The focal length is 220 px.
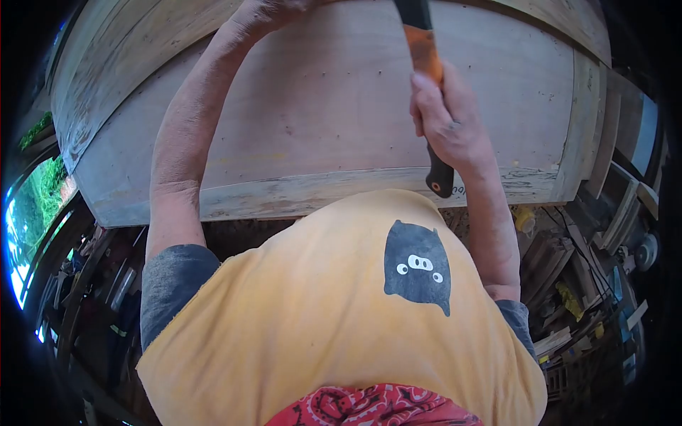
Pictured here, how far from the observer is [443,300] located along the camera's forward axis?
170 mm

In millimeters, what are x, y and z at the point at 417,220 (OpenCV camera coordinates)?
(98, 8, 272)

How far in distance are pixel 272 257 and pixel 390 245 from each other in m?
0.120

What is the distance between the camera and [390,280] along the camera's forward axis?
0.187m

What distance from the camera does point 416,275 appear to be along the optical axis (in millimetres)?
191

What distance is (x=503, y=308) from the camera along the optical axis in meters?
0.209

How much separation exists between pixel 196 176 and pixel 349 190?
0.261 meters

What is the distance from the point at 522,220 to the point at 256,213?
1.485 m

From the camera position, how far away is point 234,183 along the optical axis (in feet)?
1.343

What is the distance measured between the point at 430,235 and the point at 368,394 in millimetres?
190

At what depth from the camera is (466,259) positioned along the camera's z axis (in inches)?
8.48

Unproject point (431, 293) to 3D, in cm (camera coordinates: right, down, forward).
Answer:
(8.0, 7.2, 17.6)

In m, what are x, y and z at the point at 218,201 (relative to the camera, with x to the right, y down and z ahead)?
(-0.280, -0.028, 0.440)

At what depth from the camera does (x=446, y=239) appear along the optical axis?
0.242m

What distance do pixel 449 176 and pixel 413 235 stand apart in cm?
9.7

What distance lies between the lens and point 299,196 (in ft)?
1.373

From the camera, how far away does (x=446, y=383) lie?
11.4 centimetres

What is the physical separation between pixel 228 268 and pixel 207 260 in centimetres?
4.3

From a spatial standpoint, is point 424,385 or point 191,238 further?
point 191,238
